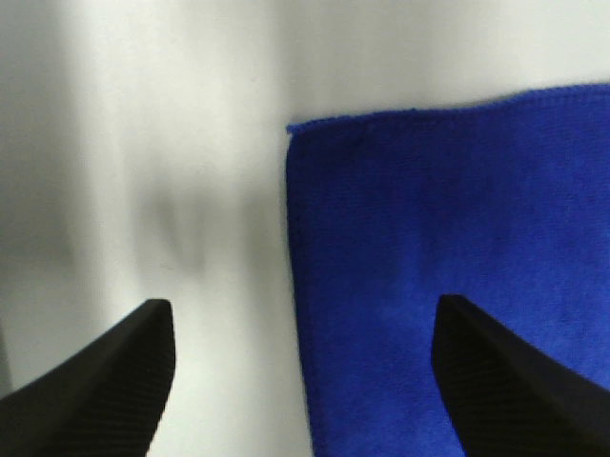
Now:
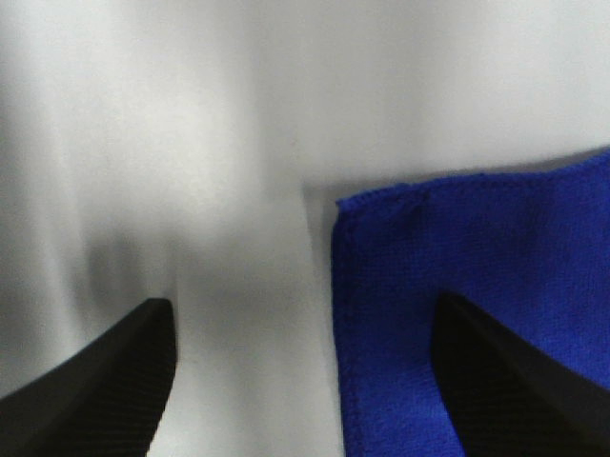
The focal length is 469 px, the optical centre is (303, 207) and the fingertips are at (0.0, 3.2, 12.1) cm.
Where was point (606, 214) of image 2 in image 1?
[525, 149]
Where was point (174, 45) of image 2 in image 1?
out of view
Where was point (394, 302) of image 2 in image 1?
[340, 221]
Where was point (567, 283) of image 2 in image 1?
[491, 209]
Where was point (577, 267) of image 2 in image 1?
[499, 195]
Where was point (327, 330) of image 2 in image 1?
[284, 246]
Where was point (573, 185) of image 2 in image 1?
[493, 120]
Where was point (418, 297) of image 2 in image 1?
[362, 218]
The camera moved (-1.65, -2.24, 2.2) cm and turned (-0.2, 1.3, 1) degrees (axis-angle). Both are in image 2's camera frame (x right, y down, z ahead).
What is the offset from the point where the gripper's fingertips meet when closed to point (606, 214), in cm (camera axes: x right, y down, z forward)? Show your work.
Same point in image 1: (525, 149)
Lens distortion: small
With the camera's turn undone = (525, 149) rotated by (0.2, -1.3, -1) degrees = (511, 144)
Shift in x = 511 - 606 = -95 px
Pixels from centre = 511 - 303 = 208 px
Depth = (focal length * move right - pixels from centre * move ahead) / shift = (469 * (-1.65) - 208 * 2.2) / (-95) = (-773.85 - 457.6) / (-95) = -1231.45 / (-95) = 13.0 cm
Right of the camera = (x - centre x) * depth / focal length = (606 - 303) * 13.0 / 469 = 8.4 cm
Down from the camera = (y - centre y) * depth / focal length = (214 - 207) * 13.0 / 469 = 0.2 cm
From the fingertips = (right, down, depth) - fingertips = (8.4, 0.2, 13.0) - (0.0, 3.2, 12.1) = (8.4, -3.0, 0.9) cm
Between the fingers? no
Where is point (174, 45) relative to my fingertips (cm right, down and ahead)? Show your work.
Same point in image 1: out of view, so can't triangulate
Estimated depth: about 11.4 cm
Right of the camera = (x - centre x) * depth / focal length = (174 - 303) * 11.4 / 469 = -3.1 cm
Down from the camera = (y - centre y) * depth / focal length = (45 - 207) * 11.4 / 469 = -3.9 cm
From the fingertips = (right, down, depth) - fingertips = (-3.1, -3.9, 11.4) - (0.0, 3.2, 12.1) = (-3.1, -7.1, -0.7) cm
Between the fingers? no
